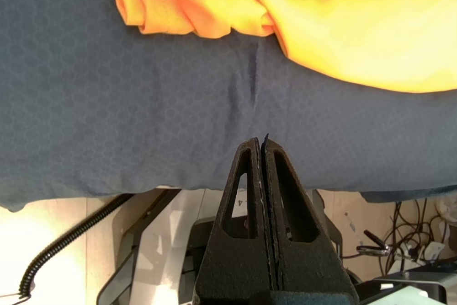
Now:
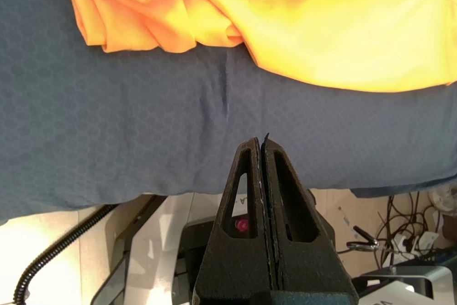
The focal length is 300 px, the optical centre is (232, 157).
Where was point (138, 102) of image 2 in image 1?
[169, 87]
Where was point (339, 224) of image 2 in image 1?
[346, 230]
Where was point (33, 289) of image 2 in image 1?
[38, 281]
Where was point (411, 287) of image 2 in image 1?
[425, 292]
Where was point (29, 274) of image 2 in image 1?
[35, 266]
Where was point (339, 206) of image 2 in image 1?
[345, 212]
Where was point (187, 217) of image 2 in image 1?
[197, 214]
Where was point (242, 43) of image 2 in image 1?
[273, 33]
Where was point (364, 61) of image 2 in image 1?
[390, 59]
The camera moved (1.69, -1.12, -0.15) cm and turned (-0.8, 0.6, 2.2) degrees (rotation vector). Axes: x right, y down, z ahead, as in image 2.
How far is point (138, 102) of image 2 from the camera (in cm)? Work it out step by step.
Same point in image 1: (169, 87)
Lens distortion: small
Corrected for the turn = (169, 87) rotated by (0.8, -0.6, -2.2) degrees = (163, 85)
Parallax in x = 163 - 138 = 25 px
Pixels from centre = 163 - 232 = -69 px
Depth = (focal length * move right - pixels from centre * move ahead) / parallax = (300 * 1.69 - (-69) * (-0.15)) / 25 = (507 - 10.35) / 25 = 496.65 / 25 = 19.9 cm
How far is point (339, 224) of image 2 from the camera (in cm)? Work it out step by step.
Same point in image 1: (346, 230)
Lens distortion: small
Corrected for the turn = (346, 230) rotated by (0.8, -0.6, -2.2) degrees = (345, 221)
Parallax in x = 345 - 339 = 6 px, too small to triangulate
Depth ~ 108.4 cm
